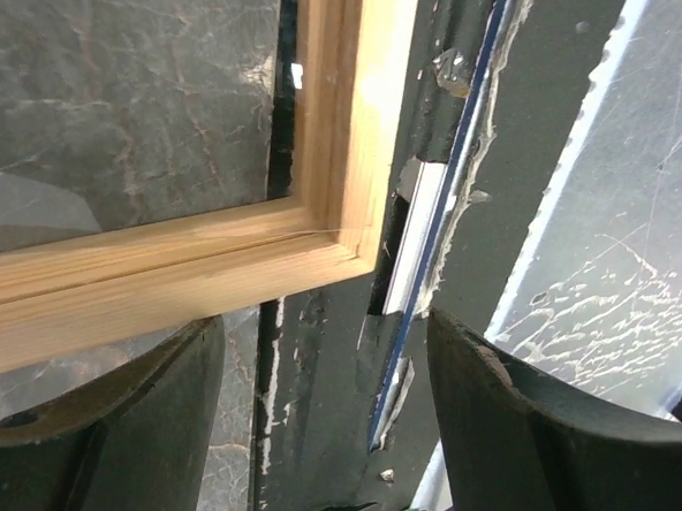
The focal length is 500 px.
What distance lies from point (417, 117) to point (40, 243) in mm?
112

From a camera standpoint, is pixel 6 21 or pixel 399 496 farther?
pixel 399 496

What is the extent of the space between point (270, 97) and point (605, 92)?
134 millimetres

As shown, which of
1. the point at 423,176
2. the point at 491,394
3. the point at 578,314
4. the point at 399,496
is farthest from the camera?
the point at 399,496

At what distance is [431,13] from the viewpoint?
0.14 m

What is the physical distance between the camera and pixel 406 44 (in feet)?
0.41

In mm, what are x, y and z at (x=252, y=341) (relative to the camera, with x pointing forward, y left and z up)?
(182, 32, -31)

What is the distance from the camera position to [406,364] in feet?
0.77

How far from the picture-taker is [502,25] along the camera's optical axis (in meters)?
0.15

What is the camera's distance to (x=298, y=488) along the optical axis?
0.26 m

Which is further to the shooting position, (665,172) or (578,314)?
(578,314)

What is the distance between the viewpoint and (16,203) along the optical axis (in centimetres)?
11.4

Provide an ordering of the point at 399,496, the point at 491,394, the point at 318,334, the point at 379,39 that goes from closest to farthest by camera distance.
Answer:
the point at 491,394 < the point at 379,39 < the point at 318,334 < the point at 399,496

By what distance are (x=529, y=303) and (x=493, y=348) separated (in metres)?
0.16

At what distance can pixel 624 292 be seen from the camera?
311mm

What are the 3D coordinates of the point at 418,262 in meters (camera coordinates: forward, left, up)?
(0.198, -0.030, -0.003)

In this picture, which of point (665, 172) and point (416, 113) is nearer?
point (416, 113)

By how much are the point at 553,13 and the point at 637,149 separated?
99 millimetres

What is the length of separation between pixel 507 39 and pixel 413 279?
0.09 meters

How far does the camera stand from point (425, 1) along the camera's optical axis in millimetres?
135

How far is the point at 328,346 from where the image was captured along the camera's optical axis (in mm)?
203

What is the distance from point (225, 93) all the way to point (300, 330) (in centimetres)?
9.6

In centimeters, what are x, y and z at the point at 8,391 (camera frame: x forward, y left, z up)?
(14.4, 9.8, -4.0)
